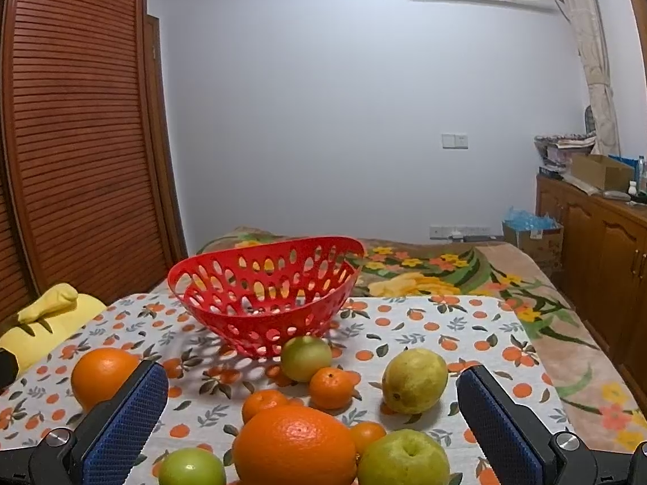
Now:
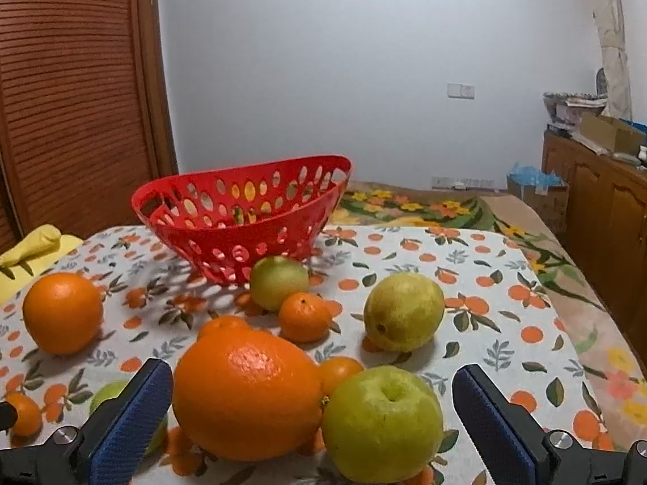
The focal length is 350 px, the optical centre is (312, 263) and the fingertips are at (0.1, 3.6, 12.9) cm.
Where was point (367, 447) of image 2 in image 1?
out of view
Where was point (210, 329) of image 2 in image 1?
[253, 402]
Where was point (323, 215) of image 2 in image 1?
[342, 299]
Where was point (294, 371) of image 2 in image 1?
[337, 439]
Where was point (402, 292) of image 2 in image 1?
[413, 366]
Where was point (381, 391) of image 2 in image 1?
[402, 449]
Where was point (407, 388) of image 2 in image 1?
[421, 445]
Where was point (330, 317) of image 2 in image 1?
[352, 386]
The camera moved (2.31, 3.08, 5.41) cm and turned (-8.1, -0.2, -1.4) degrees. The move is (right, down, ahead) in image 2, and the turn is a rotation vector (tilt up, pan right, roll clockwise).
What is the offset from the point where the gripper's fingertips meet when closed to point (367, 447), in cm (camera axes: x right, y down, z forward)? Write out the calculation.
In image 1: out of view, so can't triangulate
Estimated depth ≈ 13.9 cm
Right of the camera ≈ 2.4 cm
Down from the camera ≈ 8.2 cm
From the fingertips = (right, down, depth) - fingertips = (2.4, 8.2, 13.9) - (0.1, 3.6, 12.9) = (2.3, 4.6, 1.0) cm
Between the fingers? no
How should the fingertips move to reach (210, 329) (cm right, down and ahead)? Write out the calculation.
In image 1: (253, 402)
Lens distortion: small
With the camera's turn undone = (253, 402) rotated by (8.1, 0.2, 1.4) degrees = (254, 346)
Parallax in x = 254 - 210 = 44 px
Pixels from centre = 254 - 312 = -58 px
Depth = (focal length × move right - pixels from centre × move ahead) / parallax = (350 × 2.31 - (-58) × 5.41) / 44 = (808.5 - (-313.78)) / 44 = 1122.28 / 44 = 25.5 cm
Right of the camera ≈ -7.8 cm
Down from the camera ≈ 5.0 cm
From the fingertips = (right, down, depth) - fingertips = (-7.8, 5.0, 25.5) - (0.1, 3.6, 12.9) = (-7.9, 1.4, 12.6) cm
Between the fingers? no
